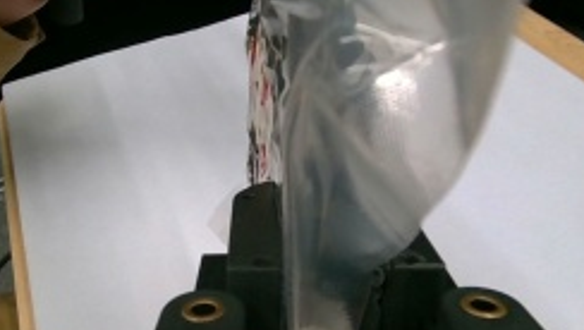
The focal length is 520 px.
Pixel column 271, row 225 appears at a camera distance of 9.3 cm.
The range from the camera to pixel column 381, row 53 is 7.1 cm.
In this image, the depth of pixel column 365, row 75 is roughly 7.0 cm.
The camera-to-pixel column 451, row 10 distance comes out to 7.3 cm.
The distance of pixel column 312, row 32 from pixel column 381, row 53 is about 1.0 cm.
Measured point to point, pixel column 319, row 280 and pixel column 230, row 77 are 46.1 cm apart.
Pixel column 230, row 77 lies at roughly 52.3 cm from the camera.
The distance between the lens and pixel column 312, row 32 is 7.1 cm.
